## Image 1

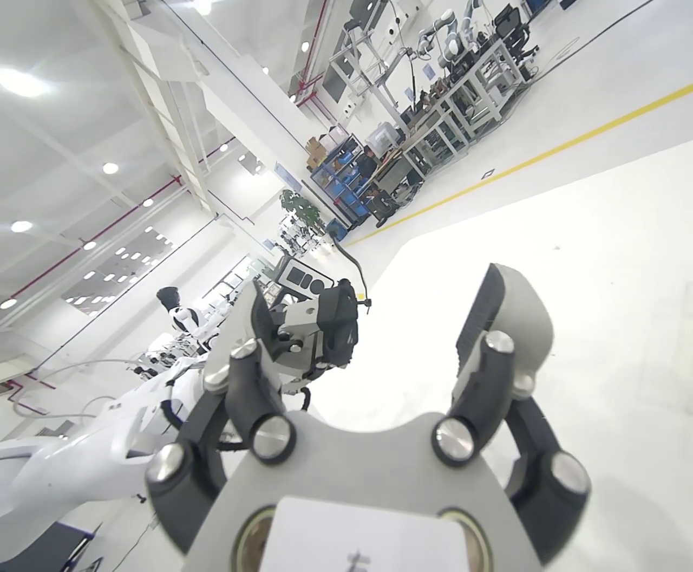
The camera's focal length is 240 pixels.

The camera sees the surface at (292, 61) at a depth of 5.57 meters.
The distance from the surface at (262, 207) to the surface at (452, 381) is 7.14 meters.
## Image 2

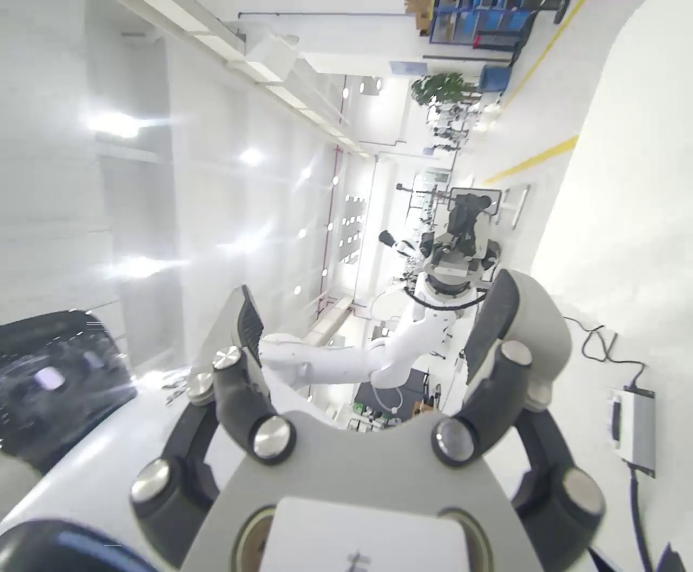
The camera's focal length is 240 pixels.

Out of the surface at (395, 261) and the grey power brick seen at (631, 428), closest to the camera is the grey power brick seen at (631, 428).
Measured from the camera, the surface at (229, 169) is 4.87 meters away.
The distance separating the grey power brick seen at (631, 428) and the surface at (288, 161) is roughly 6.86 meters.
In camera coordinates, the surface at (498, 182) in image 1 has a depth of 2.21 meters.
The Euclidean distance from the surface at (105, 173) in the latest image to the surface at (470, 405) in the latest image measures 5.44 meters.
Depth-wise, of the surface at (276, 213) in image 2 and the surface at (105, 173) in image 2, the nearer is the surface at (105, 173) in image 2.
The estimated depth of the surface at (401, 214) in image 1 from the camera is 3.81 meters.
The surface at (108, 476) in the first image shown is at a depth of 0.23 meters.
